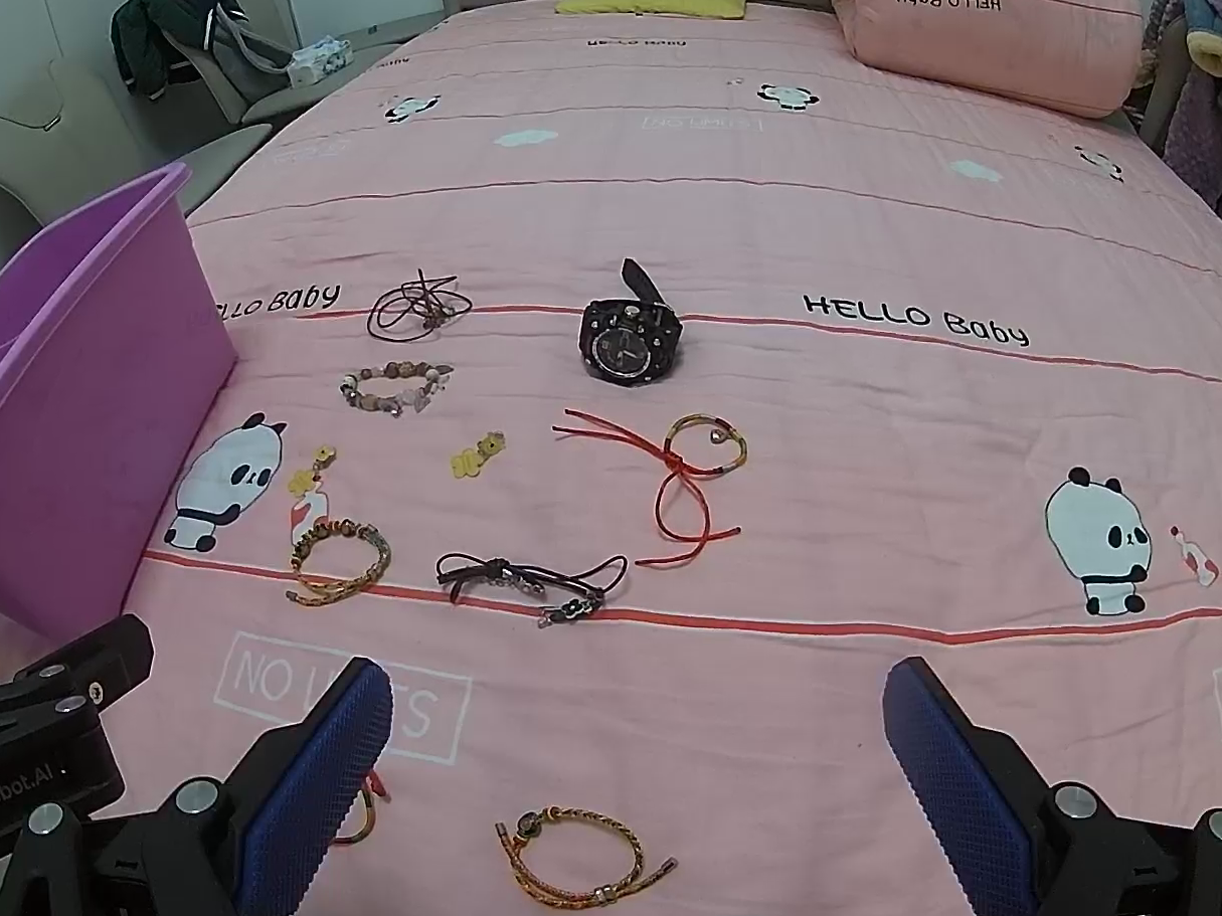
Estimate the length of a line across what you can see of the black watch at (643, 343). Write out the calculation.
True size ≈ 7.2 cm
Edges: (592, 300), (673, 368)
Apparent size = √((673 − 592)² + (368 − 300)²) = 106 px
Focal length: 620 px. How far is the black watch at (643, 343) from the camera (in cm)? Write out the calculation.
Depth = focal length × true size / apparent size = 620 × 7.2 / 106 = 42.1 cm
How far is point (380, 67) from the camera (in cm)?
100.3
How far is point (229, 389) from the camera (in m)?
0.426
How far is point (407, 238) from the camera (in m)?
0.529
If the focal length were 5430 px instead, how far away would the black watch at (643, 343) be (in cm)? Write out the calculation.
Depth = focal length × true size / apparent size = 5430 × 7.2 / 106 = 368.8 cm
